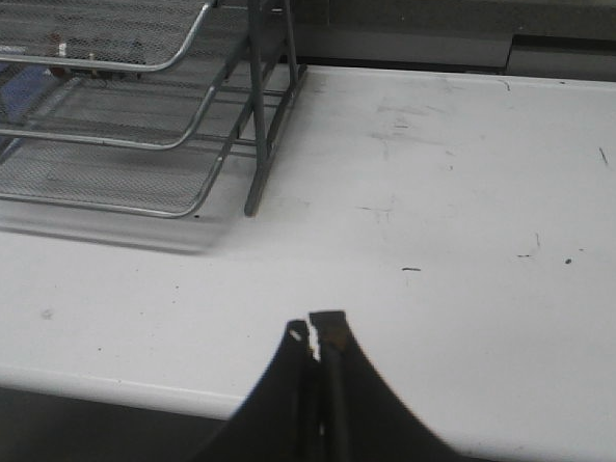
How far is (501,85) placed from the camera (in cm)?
62.8

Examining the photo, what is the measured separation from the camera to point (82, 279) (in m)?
0.421

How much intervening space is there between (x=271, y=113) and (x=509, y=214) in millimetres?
273

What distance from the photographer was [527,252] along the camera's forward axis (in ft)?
1.420

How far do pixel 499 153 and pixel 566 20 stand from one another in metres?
0.189

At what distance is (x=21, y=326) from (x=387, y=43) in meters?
0.508

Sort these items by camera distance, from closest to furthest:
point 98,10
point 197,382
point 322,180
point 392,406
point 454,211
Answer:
point 392,406 < point 197,382 < point 98,10 < point 454,211 < point 322,180

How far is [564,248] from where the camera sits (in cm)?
43.5

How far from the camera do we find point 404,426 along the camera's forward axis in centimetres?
7.3

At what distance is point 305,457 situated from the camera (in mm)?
73

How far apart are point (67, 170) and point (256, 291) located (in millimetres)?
258

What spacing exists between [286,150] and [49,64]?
0.801ft

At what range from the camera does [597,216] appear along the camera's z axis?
463 mm

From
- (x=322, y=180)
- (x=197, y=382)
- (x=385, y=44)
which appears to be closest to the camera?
(x=197, y=382)

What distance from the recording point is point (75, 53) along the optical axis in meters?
0.368

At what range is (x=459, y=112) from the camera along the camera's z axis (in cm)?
58.7

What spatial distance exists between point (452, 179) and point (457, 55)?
21.9 cm

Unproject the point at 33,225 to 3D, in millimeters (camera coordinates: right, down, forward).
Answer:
(-249, -5, 470)

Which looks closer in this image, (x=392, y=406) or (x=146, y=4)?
(x=392, y=406)

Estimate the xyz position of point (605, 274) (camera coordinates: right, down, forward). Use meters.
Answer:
(0.239, 0.035, 0.415)

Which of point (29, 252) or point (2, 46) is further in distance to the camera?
point (29, 252)

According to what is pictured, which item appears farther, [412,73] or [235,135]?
[412,73]

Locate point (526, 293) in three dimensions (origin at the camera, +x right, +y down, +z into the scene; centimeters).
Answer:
(17.0, 4.8, 40.3)
